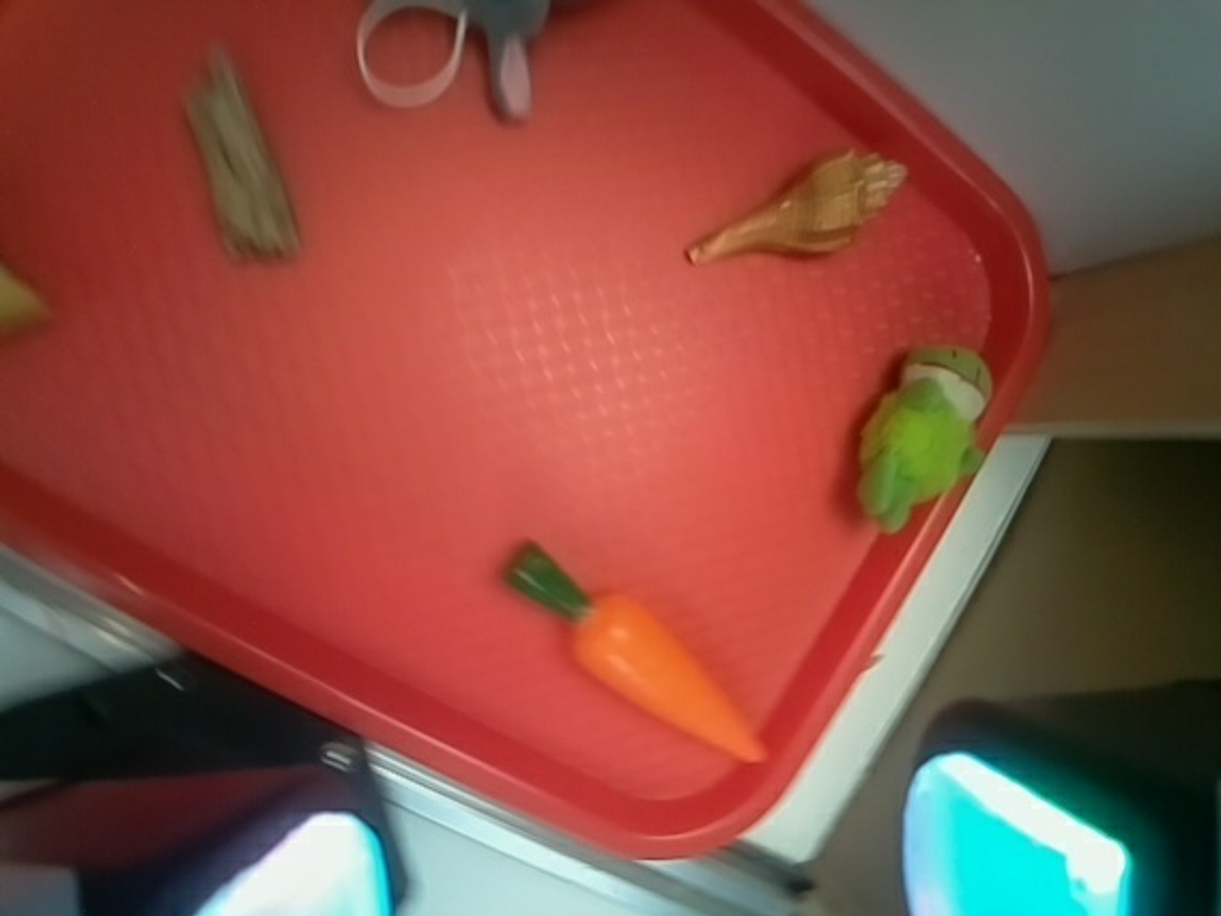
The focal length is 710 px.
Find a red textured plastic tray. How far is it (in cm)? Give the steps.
Position in the image: (297, 461)
Opposite edges: (523, 127), (523, 809)
Size in pixels = 809 - 127 = 682 px
True size: about 24.4 cm
Distance from the camera = focal length * true size / size in pixels = 710 * 24.4 / 682 = 25.4 cm
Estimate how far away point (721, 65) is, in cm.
25.6
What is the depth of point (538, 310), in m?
0.253
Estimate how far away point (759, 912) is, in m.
0.300
